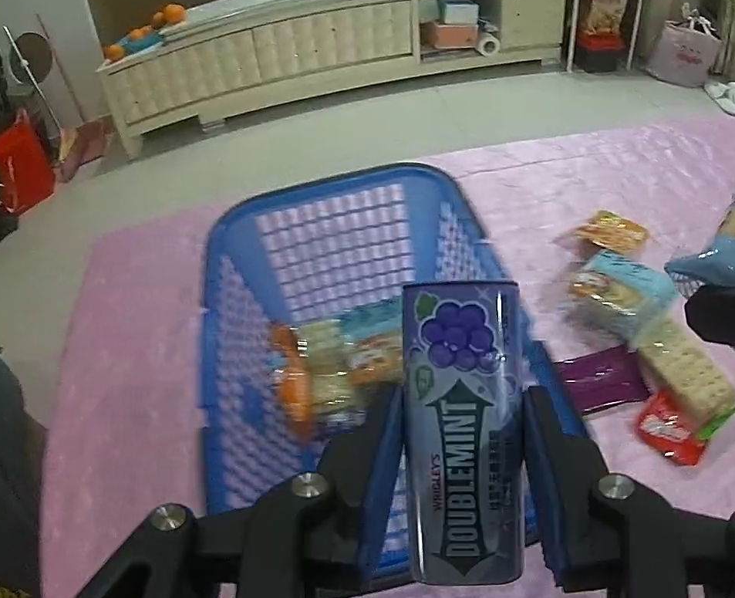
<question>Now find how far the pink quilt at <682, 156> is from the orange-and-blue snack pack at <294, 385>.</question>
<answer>Best guess: 559 millimeters.</answer>
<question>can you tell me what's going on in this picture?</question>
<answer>a black gripper is holding up a container in front of a plastic basket, with packaged snacks in the basket and scattered on a pink cover, and a long pale cabinet in the background.</answer>
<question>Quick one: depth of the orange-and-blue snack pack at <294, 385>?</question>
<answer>Its depth is about 324 millimeters.</answer>
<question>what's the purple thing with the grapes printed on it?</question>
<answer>it's a container of wrigley's doublemint.</answer>
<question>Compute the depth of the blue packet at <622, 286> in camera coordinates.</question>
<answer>Approximately 343 millimeters.</answer>
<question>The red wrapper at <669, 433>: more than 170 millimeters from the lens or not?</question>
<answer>Yes</answer>
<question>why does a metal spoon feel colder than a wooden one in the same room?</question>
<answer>metal conducts heat away from your hand faster than wood does, so it feels colder even at the same temperature.</answer>
